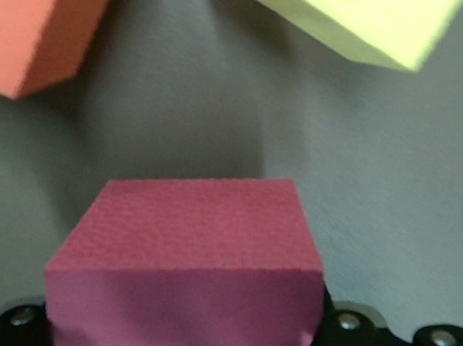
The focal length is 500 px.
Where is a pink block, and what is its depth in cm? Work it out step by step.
Position in the image: (187, 281)
Edge pixels: (47, 292), (322, 292)
Apparent size = 322 - 47 = 275 px
Physical size ≈ 6.1 cm
Distance from the camera = focal length * physical size / apparent size = 500 * 6.1 / 275 = 11.1 cm
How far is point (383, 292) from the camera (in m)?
0.196
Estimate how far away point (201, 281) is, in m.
0.109
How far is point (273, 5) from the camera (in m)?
0.166
